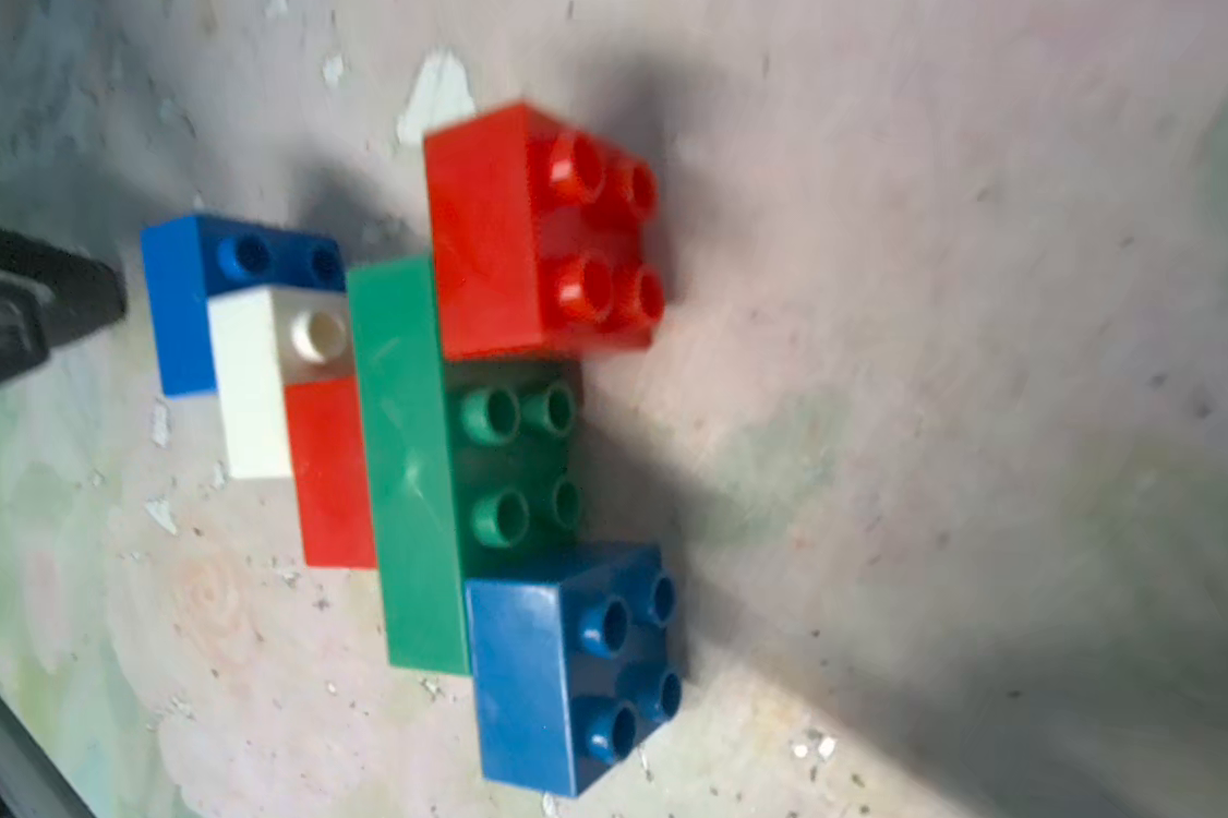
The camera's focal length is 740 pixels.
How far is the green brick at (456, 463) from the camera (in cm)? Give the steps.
Actual size ≈ 3.5 cm
Edges: (368, 473), (568, 451)
Size in pixels = sqrt((568 - 368)^2 + (473 - 451)^2) = 201 px
Distance = focal length * actual size / size in pixels = 740 * 3.5 / 201 = 12.9 cm
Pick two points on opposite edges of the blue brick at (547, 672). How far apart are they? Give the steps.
Actual size ≈ 3.4 cm
Edges: (474, 679), (668, 663)
Size in pixels = sqrt((668 - 474)^2 + (679 - 663)^2) = 195 px
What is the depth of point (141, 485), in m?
0.22
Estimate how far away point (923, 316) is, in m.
0.11
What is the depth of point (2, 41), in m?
0.23
